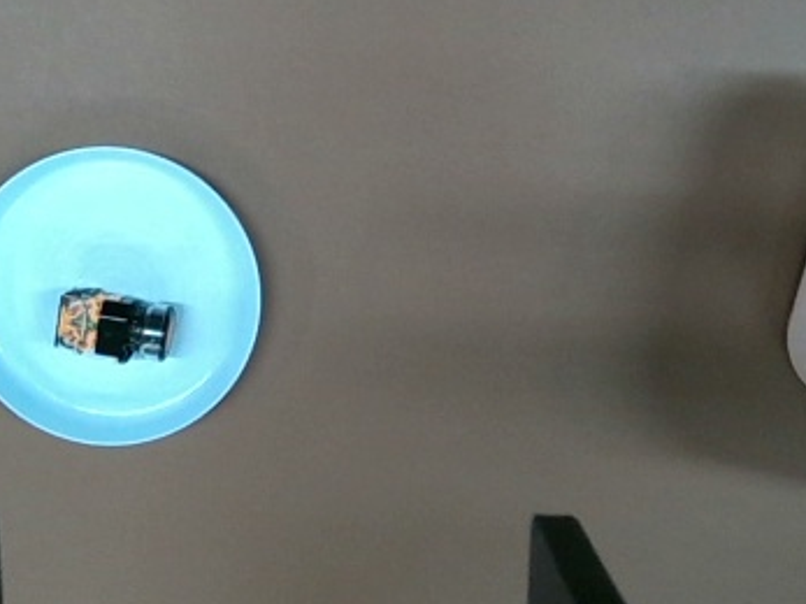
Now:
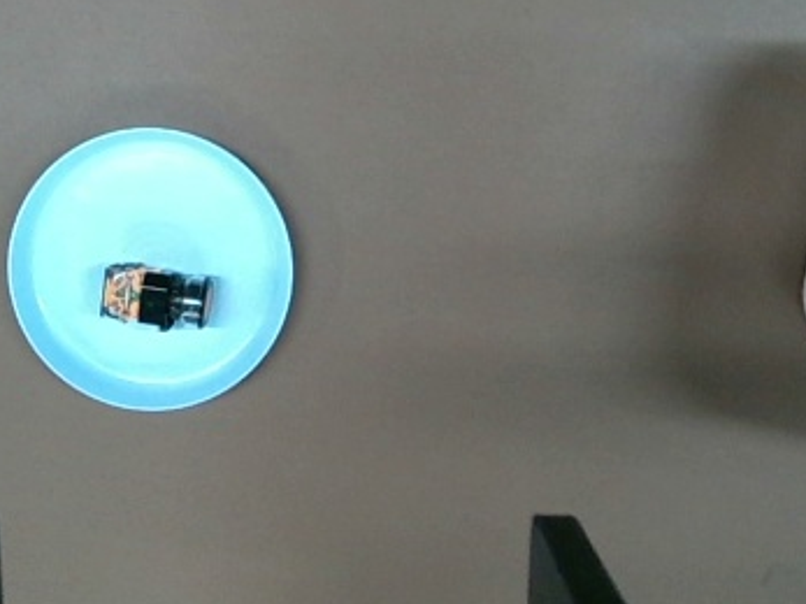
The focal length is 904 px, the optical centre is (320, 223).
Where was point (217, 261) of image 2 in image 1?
[180, 288]
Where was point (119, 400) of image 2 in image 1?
[73, 433]
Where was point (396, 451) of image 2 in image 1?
[364, 488]
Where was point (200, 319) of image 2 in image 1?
[162, 350]
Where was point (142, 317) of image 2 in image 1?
[100, 348]
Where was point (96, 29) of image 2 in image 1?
[54, 37]
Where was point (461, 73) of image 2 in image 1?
[443, 95]
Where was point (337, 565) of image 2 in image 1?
out of view
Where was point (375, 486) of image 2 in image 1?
[341, 524]
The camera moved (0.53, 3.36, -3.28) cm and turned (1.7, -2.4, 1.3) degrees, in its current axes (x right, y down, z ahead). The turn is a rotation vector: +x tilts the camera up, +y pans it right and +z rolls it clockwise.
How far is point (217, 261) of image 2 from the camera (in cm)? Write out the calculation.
Match in image 1: (180, 288)
Lens distortion: small
Without the rotation = (180, 288) rotated by (-1.7, 2.4, -1.3) degrees = (220, 317)
Shift in y = 317 - 261 = 56 px
Pixels from centre = 317 - 223 = 94 px
Depth = (focal length * move down - pixels from centre * move ahead) / shift = (904 * 3.36 - 94 * (-3.28)) / 56 = (3037.44 - (-308.32)) / 56 = 3345.76 / 56 = 59.7 cm
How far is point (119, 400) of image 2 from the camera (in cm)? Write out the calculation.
Match in image 1: (73, 433)
Lens distortion: small
Without the rotation = (73, 433) rotated by (-1.7, 2.4, -1.3) degrees = (117, 464)
Shift in y = 464 - 400 = 64 px
Pixels from centre = 464 - 223 = 241 px
Depth = (focal length * move down - pixels from centre * move ahead) / shift = (904 * 3.36 - 241 * (-3.28)) / 64 = (3037.44 - (-790.48)) / 64 = 3827.92 / 64 = 59.8 cm
